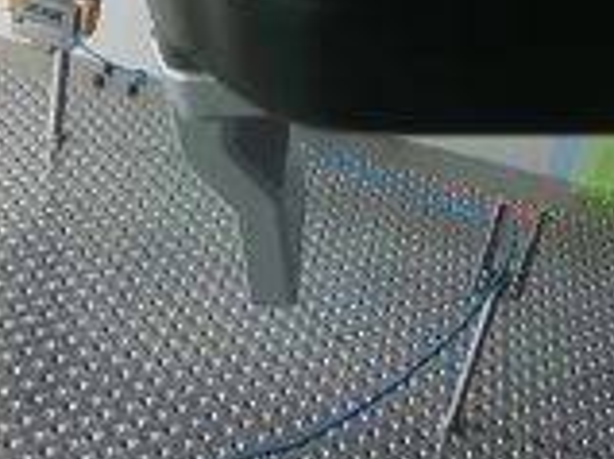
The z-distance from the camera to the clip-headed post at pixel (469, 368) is 28.7 inches.
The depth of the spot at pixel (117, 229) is 34.2 inches.
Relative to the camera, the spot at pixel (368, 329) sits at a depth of 32.5 inches.
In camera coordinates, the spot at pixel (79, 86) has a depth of 41.3 inches.
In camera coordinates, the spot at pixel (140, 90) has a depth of 42.1 inches.
